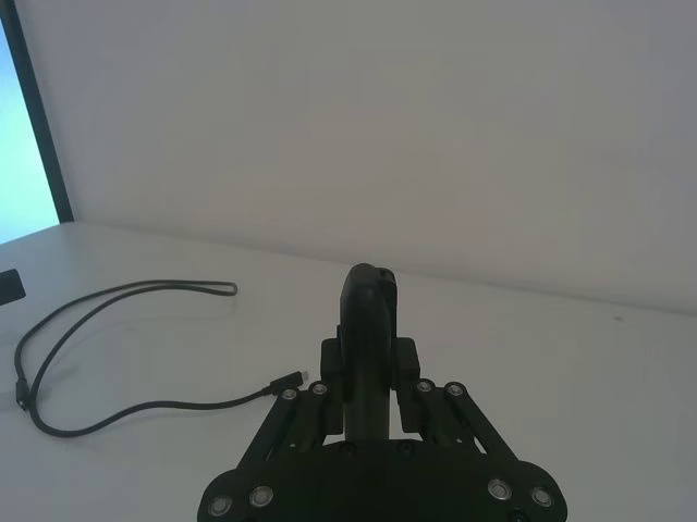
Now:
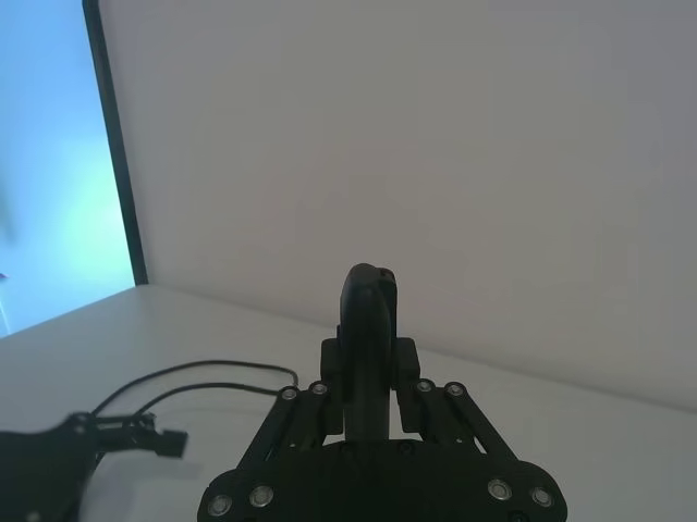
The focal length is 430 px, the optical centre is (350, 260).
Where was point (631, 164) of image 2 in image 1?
[538, 88]
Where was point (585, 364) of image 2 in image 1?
[500, 274]
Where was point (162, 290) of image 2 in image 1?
[92, 227]
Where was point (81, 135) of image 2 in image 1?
out of view
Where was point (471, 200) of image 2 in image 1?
[400, 125]
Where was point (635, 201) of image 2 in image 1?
[541, 123]
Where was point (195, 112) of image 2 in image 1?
[119, 37]
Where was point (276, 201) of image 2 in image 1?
[211, 132]
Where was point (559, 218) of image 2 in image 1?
[478, 140]
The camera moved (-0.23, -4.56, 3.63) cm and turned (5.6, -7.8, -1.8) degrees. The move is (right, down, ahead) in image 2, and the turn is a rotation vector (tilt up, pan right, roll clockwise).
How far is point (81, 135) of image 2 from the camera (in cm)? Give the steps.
In image 1: out of view, so can't triangulate
Depth ≈ 93.1 cm
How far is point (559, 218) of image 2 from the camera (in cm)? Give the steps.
In image 1: (478, 140)
Lens distortion: small
With the camera's turn undone = (478, 140) rotated by (-5.6, 7.8, 1.8) degrees = (544, 184)
Shift in y = 184 - 218 = -34 px
Pixels from centre = 184 - 260 = -76 px
Depth = (focal length · move down - pixels from centre · move ahead) / shift = (430 · (-4.56) - (-76) · 3.63) / (-34) = (-1960.8 - (-275.88)) / (-34) = -1684.92 / (-34) = 49.6 cm
